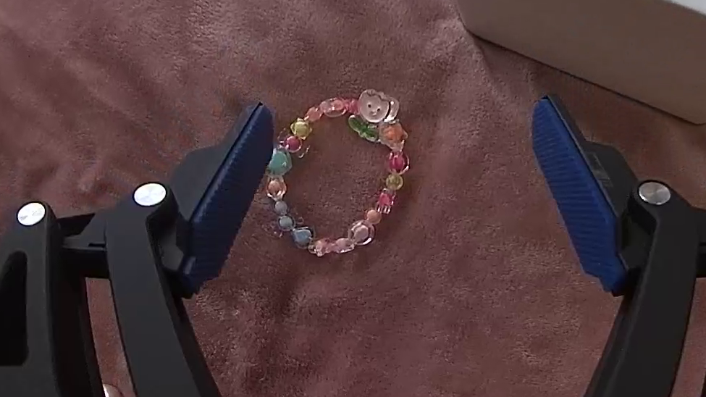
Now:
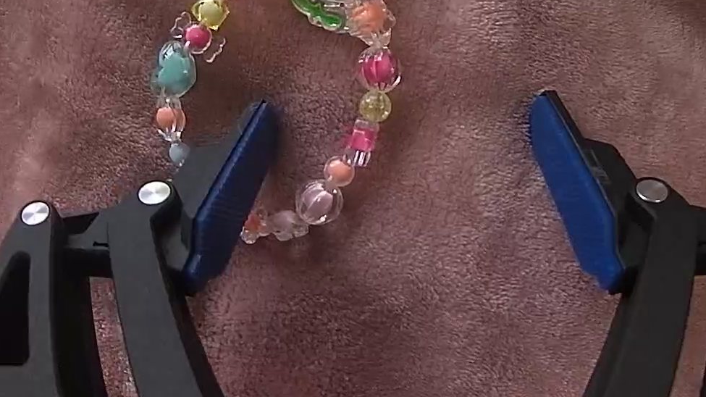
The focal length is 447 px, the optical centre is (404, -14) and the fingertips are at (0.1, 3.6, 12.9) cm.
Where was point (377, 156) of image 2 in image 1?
[395, 208]
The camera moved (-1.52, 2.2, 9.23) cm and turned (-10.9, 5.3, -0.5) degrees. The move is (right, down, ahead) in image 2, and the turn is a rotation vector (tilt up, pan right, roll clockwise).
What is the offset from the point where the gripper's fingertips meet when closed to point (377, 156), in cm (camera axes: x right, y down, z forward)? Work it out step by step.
Match in image 1: (395, 208)
Lens distortion: too large to triangulate
Estimated depth ≈ 10.2 cm
Right of the camera ≈ -0.6 cm
Down from the camera ≈ 4.1 cm
From the fingertips = (right, down, depth) - fingertips = (-0.6, 4.1, 10.2) - (0.1, 3.6, 12.9) = (-0.7, 0.5, -2.7) cm
Between the fingers? maybe
